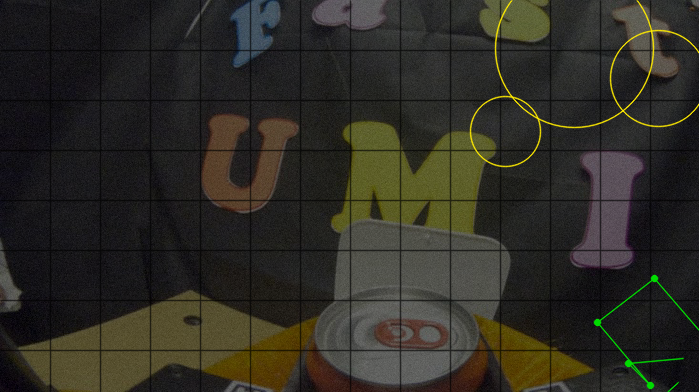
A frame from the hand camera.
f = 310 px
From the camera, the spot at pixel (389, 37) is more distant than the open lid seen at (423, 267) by 37.8 cm.
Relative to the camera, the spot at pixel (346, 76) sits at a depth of 72.1 cm.
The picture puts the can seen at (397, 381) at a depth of 7.4 cm.
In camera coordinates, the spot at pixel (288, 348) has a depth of 10.7 cm.
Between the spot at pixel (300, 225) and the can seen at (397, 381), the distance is 70.1 cm.
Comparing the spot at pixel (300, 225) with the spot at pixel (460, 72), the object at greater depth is the spot at pixel (300, 225).
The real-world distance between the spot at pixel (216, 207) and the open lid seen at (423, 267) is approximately 70.3 cm.
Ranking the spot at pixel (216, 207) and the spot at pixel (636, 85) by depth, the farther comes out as the spot at pixel (216, 207).
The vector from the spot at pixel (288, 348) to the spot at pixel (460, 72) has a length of 70.9 cm.
